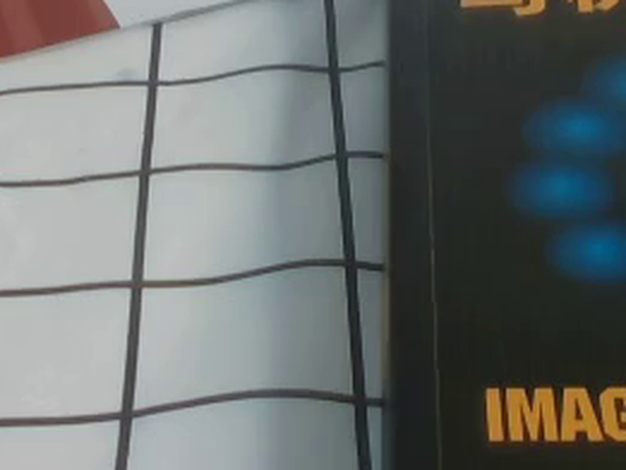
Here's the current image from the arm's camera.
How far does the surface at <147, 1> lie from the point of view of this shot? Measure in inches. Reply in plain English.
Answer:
Seen from the camera, the surface at <147, 1> lies at a depth of 16.4 inches.
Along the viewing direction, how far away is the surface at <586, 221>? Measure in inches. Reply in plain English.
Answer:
The image puts the surface at <586, 221> at a depth of 11.0 inches.
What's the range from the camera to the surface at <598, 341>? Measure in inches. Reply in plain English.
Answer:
The image puts the surface at <598, 341> at a depth of 10.1 inches.
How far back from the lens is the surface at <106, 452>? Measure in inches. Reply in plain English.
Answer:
The distance between the lens and the surface at <106, 452> is 11.3 inches.
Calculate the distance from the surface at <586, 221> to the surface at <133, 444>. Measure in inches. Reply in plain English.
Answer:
The 3D distance between the surface at <586, 221> and the surface at <133, 444> comes to 3.9 inches.
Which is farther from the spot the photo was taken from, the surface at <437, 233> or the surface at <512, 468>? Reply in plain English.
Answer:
Comparing the surface at <512, 468> and the surface at <437, 233>, the more distant object is the surface at <437, 233>.
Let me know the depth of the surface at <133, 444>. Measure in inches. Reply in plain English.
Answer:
The surface at <133, 444> sits 11.4 inches from the camera.
